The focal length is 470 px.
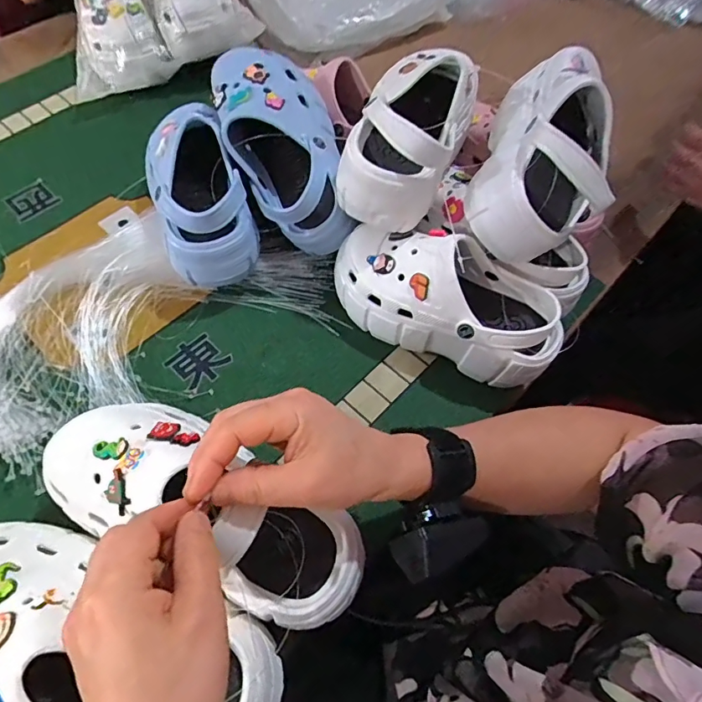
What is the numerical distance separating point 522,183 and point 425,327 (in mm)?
154

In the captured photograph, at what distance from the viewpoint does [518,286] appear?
0.470m

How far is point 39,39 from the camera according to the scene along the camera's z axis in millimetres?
759

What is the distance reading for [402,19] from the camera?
78.9 centimetres

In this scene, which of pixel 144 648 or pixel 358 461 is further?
pixel 358 461

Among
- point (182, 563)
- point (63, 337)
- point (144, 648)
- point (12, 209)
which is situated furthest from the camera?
point (12, 209)

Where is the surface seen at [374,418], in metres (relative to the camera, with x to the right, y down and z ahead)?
(0.024, 0.068, 0.476)

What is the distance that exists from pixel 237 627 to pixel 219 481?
5.13 inches

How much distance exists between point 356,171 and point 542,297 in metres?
0.217

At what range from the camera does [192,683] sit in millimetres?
202

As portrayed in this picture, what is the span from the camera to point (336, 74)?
1.931 feet

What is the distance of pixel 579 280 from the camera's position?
507 mm

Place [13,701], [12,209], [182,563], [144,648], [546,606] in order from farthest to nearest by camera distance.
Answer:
[12,209], [546,606], [13,701], [182,563], [144,648]

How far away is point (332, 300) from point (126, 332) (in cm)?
22.4

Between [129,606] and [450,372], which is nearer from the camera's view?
[129,606]

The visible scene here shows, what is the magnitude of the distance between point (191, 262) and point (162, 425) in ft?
0.633

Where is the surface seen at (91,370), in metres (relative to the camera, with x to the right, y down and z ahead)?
(-0.264, 0.020, 0.476)

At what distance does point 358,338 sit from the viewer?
52.1 centimetres

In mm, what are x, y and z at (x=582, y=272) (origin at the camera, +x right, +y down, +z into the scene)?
(246, -83, 498)

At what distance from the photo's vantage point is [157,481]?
329mm

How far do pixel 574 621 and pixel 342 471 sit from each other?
0.302 m

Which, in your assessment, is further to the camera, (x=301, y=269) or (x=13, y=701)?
(x=301, y=269)

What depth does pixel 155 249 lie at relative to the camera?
1.821 ft
